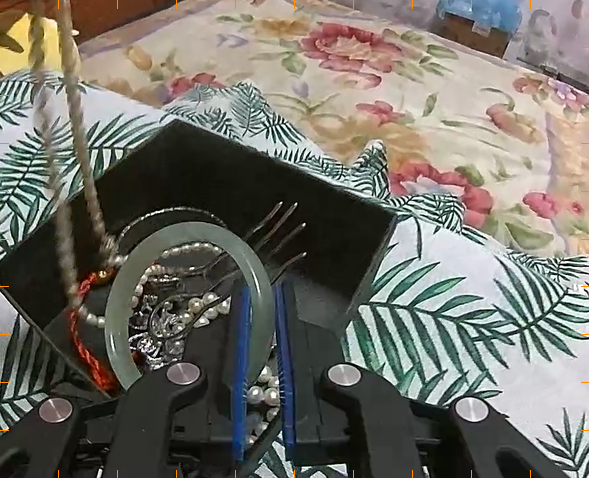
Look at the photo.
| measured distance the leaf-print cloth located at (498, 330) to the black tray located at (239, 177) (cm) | 16.0 |
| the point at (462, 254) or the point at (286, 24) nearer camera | point at (462, 254) |
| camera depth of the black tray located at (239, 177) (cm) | 20.1 |
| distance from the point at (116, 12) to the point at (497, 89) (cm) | 110.1 |
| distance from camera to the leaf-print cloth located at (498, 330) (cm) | 19.9 |
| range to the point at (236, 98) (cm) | 69.8 |
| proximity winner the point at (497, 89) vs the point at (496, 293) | point at (496, 293) |
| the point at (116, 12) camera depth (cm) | 99.0 |
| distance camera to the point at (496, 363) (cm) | 18.8 |
